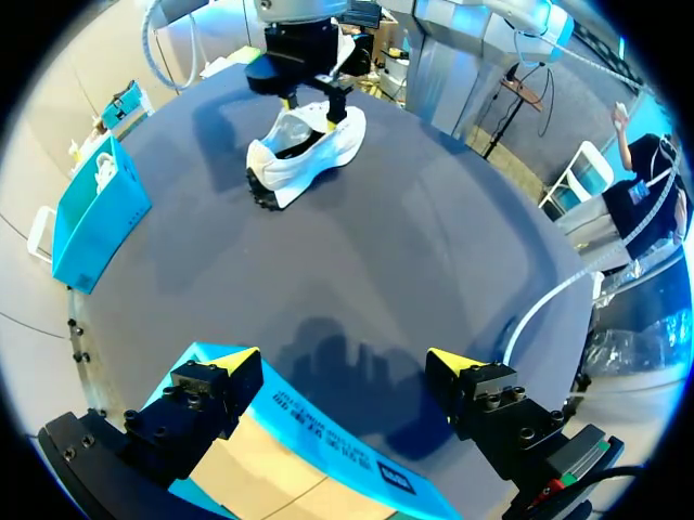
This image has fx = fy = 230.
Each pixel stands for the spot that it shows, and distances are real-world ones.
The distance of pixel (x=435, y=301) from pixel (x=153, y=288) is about 496 mm.
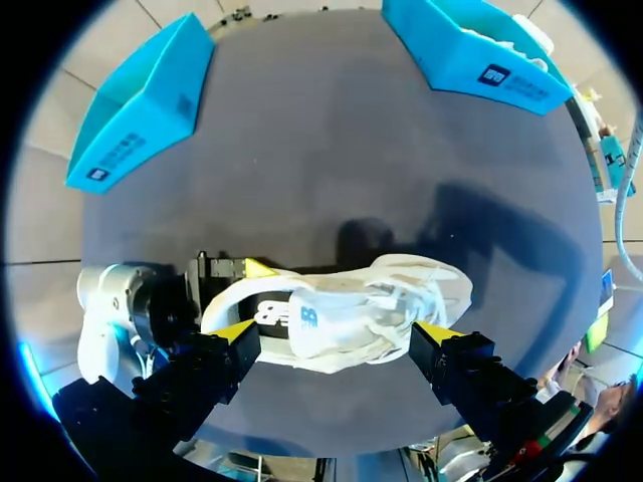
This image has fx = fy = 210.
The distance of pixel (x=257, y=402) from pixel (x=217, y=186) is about 345 mm.
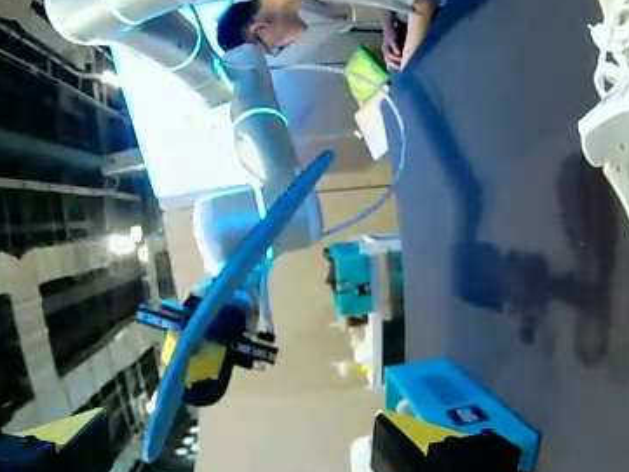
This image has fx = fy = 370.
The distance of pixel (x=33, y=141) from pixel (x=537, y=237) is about 5761 mm.
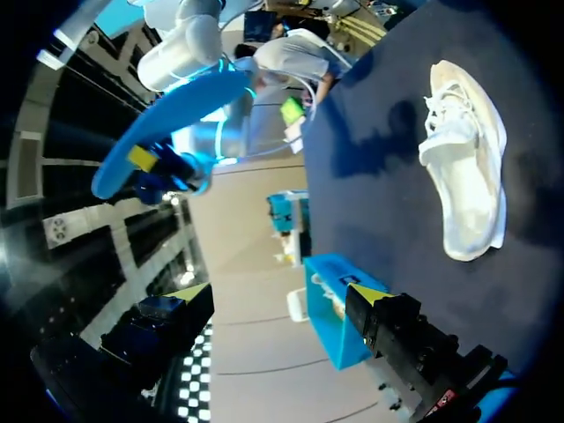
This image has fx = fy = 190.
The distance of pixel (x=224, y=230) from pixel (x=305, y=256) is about 1144 mm.
